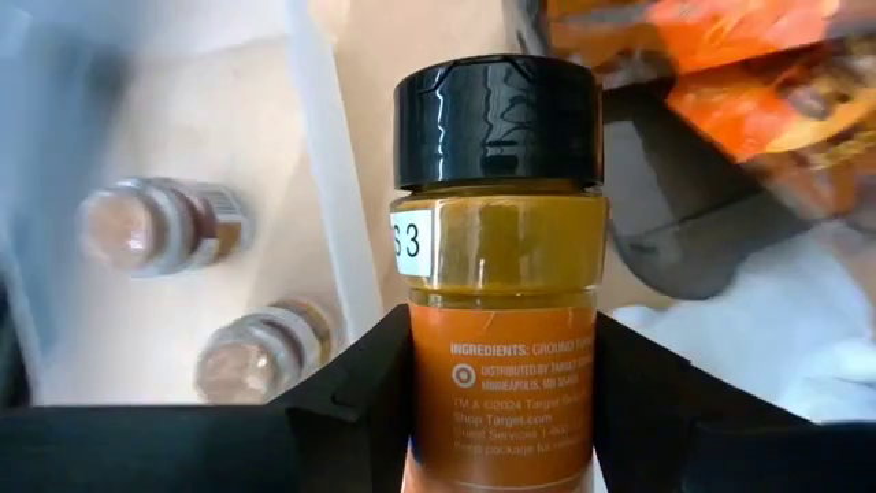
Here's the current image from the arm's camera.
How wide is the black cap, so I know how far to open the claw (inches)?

0.8

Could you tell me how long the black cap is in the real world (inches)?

1.5

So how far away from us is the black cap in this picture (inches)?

3.0

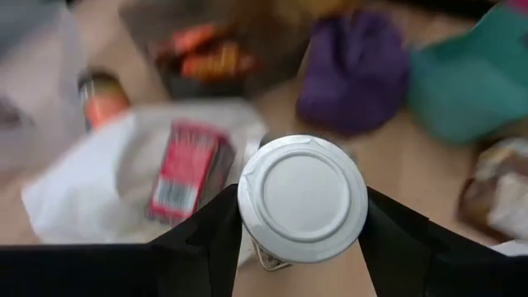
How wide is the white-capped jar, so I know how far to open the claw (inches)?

1.7

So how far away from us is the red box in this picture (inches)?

7.7

